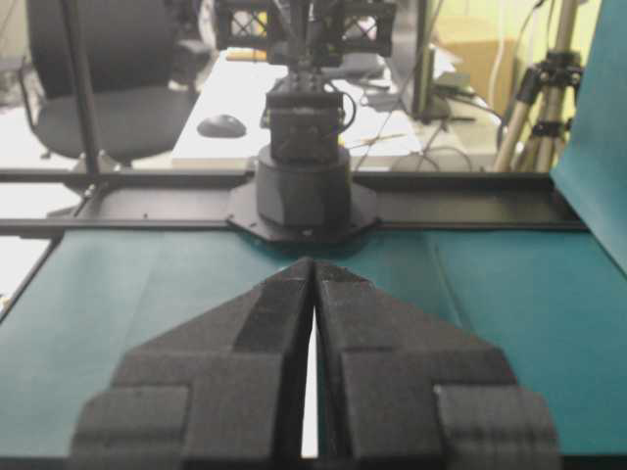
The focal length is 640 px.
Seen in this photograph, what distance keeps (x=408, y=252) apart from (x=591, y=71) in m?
0.328

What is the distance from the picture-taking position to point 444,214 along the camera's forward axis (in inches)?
32.46

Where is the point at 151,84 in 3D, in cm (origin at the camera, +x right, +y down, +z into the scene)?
(-45.8, -46.2, 184.2)

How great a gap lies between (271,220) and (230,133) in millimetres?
472

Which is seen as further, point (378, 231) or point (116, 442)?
point (378, 231)

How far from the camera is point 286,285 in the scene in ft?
0.419

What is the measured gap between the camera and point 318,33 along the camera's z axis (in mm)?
632

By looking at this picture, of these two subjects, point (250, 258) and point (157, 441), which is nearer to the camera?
point (157, 441)

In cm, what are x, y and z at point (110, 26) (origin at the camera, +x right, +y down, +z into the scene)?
(-53.9, -58.9, 172.2)

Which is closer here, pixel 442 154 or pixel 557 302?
pixel 557 302

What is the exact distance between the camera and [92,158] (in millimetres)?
866

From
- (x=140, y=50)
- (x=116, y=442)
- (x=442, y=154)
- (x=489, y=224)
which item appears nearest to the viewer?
(x=116, y=442)

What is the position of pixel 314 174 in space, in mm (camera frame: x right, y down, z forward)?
(6, -77, 703)

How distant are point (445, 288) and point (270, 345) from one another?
59.8 cm

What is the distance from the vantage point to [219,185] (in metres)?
0.886

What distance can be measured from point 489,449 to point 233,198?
75.1cm

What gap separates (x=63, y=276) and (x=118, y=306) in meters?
0.090

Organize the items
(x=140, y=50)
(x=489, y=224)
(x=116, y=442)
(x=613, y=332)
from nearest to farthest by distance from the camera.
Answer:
(x=116, y=442)
(x=613, y=332)
(x=489, y=224)
(x=140, y=50)

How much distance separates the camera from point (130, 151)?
56.32 inches

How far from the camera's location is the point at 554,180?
88.9 centimetres

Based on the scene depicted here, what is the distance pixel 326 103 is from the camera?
668 millimetres

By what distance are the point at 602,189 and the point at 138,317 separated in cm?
55.6

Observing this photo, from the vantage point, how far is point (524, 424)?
3.05 inches
